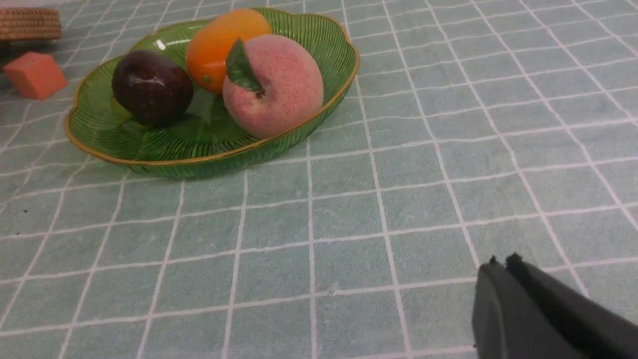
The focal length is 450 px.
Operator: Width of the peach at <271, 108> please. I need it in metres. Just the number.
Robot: 0.073
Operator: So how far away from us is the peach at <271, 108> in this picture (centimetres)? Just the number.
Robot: 32.0
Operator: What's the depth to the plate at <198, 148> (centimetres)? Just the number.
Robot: 37.3
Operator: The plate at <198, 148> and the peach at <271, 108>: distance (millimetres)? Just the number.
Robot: 89
